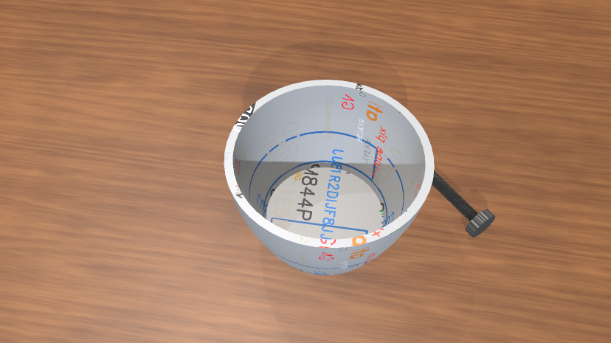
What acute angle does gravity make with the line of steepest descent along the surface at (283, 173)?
about 20 degrees
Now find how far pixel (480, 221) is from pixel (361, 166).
about 8 centimeters
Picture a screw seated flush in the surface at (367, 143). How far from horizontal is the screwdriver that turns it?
about 16 degrees
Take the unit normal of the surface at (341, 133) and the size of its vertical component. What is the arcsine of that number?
about 16 degrees
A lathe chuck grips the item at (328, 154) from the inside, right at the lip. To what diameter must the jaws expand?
about 11 centimeters
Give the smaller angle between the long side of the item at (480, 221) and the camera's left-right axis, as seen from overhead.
about 54 degrees
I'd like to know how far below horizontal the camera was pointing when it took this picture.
about 54 degrees
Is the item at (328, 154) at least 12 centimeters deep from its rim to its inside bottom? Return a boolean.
false
